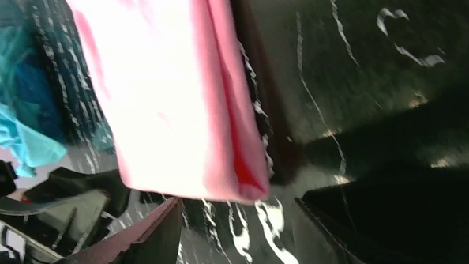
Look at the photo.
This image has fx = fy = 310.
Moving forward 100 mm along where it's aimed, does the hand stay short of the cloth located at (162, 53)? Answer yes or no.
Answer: no
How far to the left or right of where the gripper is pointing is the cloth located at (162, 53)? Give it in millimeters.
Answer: My estimate is 41 mm to the left.
